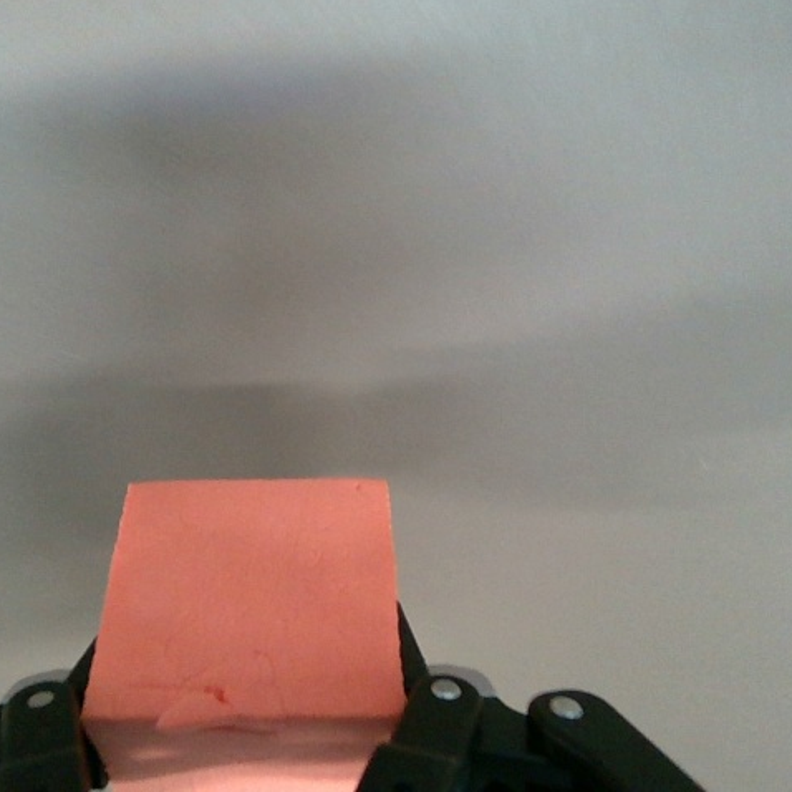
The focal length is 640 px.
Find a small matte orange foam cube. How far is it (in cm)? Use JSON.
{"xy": [249, 660], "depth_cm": 11.8}
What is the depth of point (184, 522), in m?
0.145
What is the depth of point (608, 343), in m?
0.217
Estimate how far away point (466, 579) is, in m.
0.276
